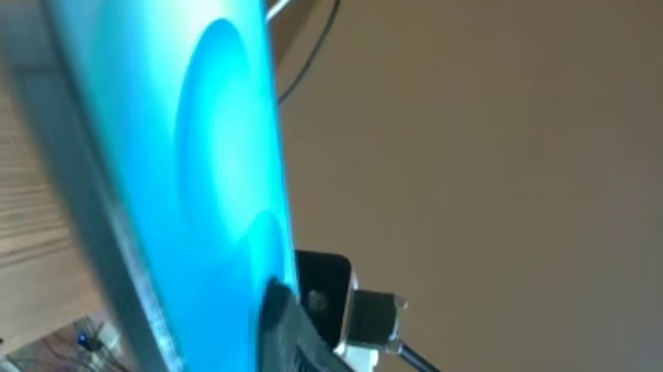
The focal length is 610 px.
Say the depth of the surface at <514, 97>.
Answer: 0.822 meters
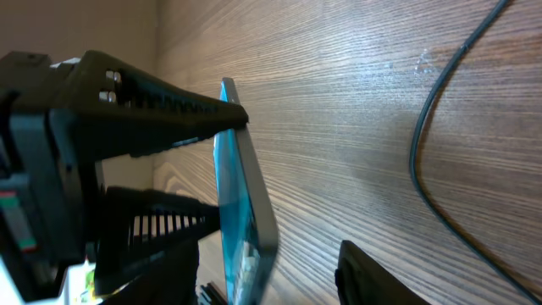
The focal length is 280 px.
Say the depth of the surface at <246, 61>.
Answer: 0.392 meters
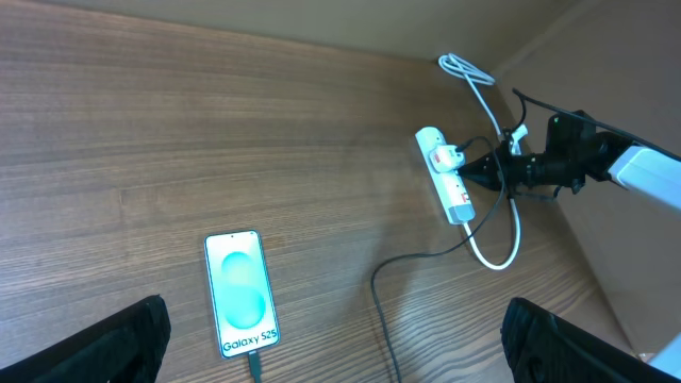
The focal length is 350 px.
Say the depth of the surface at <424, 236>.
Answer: 0.614 meters
